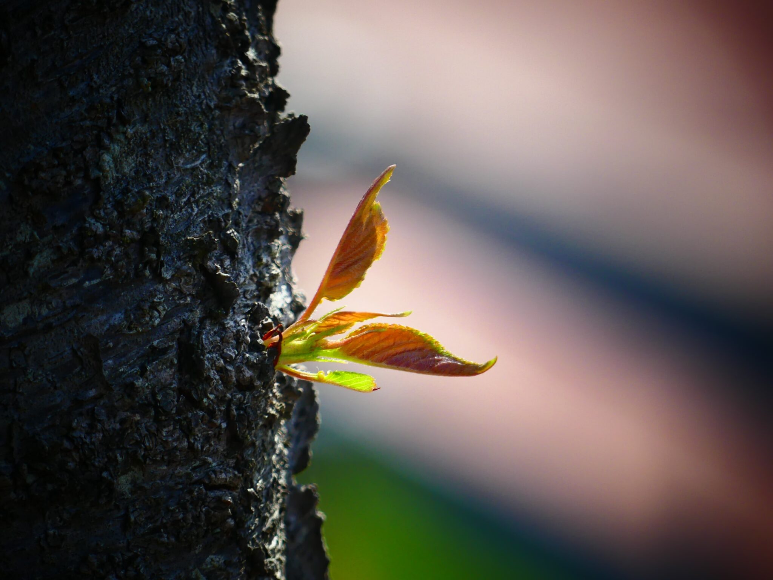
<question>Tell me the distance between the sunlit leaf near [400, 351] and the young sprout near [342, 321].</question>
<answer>about 13 millimetres</answer>
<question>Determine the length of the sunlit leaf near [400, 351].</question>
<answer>about 32 millimetres</answer>
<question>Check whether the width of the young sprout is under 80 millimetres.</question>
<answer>yes</answer>
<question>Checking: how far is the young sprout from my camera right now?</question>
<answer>about 136 millimetres</answer>
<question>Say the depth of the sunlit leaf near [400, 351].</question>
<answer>about 133 millimetres</answer>
